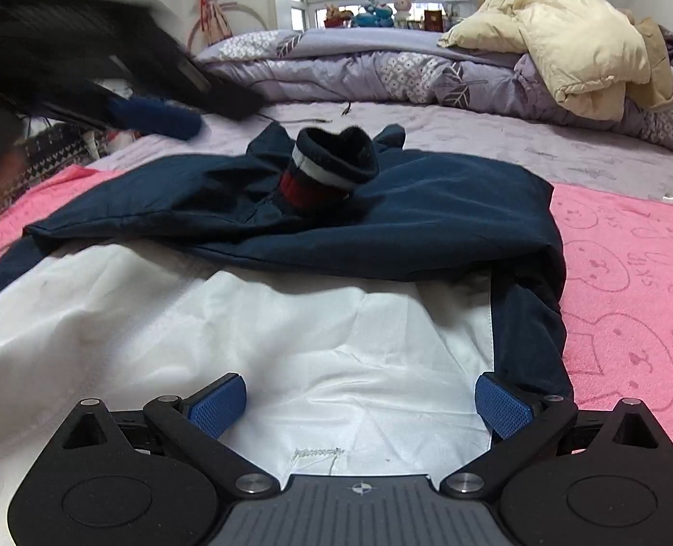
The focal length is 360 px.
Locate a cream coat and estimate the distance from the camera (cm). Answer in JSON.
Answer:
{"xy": [561, 43], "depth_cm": 49.0}

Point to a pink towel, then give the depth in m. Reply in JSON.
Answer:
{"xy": [642, 298], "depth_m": 0.178}

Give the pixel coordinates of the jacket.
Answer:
[402, 220]

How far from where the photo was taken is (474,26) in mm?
639

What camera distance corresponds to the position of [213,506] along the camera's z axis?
47mm

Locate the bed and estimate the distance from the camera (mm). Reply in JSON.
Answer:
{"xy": [450, 129], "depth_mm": 568}

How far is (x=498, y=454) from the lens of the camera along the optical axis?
6.0cm

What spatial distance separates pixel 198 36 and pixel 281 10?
0.627 metres

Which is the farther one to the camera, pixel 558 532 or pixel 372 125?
pixel 372 125

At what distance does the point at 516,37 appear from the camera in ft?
1.903

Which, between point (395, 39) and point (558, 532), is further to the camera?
point (395, 39)

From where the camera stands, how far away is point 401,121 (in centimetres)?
61.6

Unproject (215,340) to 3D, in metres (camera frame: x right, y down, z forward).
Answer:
(-0.057, 0.031, 0.161)

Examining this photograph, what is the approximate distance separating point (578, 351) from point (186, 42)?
2968 mm

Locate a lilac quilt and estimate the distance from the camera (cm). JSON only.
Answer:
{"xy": [402, 71], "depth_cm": 72.6}

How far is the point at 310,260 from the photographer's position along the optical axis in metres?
0.184

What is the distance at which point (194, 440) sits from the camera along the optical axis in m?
0.068

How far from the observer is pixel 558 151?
18.75 inches

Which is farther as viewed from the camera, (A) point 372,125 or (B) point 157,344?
(A) point 372,125

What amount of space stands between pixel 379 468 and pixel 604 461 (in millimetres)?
67

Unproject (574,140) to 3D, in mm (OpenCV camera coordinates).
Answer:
(443, -261, 540)

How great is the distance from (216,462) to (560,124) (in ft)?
2.779
